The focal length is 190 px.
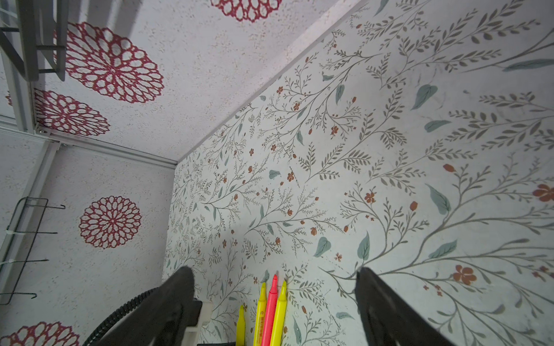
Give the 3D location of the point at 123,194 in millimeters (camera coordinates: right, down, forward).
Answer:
(-573, 95, 730)

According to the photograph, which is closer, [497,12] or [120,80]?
[497,12]

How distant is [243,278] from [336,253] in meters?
0.21

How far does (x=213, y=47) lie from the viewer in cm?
42.8

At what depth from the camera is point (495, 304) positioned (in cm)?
16.4

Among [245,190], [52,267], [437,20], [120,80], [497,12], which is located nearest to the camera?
[497,12]

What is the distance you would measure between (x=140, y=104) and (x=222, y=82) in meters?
0.26

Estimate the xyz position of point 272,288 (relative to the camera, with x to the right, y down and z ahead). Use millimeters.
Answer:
(-5, 187, 320)

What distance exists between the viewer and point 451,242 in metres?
0.19

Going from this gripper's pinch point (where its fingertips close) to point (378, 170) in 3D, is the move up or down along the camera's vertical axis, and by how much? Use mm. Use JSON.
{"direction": "up", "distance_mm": 47}

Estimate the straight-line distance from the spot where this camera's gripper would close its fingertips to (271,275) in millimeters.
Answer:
276

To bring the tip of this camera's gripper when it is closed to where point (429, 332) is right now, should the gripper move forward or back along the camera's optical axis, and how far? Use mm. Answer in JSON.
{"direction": "back", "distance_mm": 36}

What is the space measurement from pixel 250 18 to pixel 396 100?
12.18 inches

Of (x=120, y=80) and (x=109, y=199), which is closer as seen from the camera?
(x=120, y=80)

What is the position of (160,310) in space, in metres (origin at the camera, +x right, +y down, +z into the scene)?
(-0.041, 0.048, 0.069)

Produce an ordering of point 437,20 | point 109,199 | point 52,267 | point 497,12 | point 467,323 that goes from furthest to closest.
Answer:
point 109,199 > point 52,267 > point 437,20 > point 497,12 > point 467,323

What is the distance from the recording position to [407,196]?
0.22 m

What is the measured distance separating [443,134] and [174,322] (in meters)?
0.28

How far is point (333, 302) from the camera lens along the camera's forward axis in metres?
0.26

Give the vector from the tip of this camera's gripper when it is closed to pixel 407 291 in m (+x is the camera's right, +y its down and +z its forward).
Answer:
(0.142, 0.073, 0.112)

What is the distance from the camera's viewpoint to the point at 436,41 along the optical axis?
0.24 metres

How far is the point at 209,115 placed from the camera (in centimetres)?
62.0

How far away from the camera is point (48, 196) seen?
591mm

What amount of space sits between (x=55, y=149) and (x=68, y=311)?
45.9cm

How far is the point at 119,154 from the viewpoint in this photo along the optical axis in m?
0.74

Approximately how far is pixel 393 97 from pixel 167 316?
1.009 ft

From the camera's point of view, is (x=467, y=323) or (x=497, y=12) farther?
(x=497, y=12)
